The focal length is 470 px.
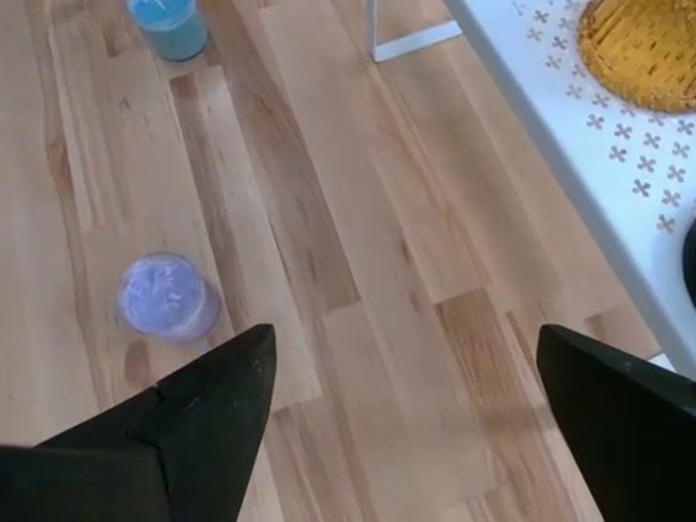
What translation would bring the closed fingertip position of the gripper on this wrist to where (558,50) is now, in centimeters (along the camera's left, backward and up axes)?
(-7.3, -8.5, 10.8)

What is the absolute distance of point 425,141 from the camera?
0.36 meters

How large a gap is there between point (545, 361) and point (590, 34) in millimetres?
156

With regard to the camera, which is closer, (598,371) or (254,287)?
(598,371)

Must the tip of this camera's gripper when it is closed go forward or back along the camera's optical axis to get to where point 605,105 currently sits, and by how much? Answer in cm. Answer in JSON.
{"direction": "forward", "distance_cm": 7.5}

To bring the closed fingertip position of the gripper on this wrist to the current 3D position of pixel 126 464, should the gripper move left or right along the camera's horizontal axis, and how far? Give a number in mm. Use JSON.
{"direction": "left", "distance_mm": 41}

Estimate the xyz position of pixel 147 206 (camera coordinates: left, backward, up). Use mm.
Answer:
(148, -354, 40)

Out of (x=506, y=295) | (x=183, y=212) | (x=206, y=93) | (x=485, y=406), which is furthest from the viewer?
(x=206, y=93)

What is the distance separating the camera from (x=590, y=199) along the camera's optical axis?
171mm

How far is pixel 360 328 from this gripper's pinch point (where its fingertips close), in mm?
208

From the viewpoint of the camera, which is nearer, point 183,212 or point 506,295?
point 506,295

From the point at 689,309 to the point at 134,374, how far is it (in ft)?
1.01

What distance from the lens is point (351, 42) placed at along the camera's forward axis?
395mm

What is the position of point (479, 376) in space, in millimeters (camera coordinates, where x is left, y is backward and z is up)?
(-86, -300, -75)

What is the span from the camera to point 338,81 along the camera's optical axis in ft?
1.26

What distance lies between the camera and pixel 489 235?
13.06 inches

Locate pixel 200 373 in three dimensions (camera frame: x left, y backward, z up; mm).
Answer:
(24, -79, -19)

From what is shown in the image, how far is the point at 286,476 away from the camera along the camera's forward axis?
0.944 feet

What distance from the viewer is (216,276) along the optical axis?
0.33 metres

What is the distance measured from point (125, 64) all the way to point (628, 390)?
44.1cm

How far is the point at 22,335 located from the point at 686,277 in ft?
1.25

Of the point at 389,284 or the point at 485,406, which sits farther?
the point at 389,284

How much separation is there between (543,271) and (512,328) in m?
0.05

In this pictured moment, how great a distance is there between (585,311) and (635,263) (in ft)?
0.54

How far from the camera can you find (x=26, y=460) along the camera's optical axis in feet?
0.13

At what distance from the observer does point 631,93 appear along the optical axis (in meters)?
0.18

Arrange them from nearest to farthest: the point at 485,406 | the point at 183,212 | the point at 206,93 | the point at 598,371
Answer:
1. the point at 598,371
2. the point at 485,406
3. the point at 183,212
4. the point at 206,93
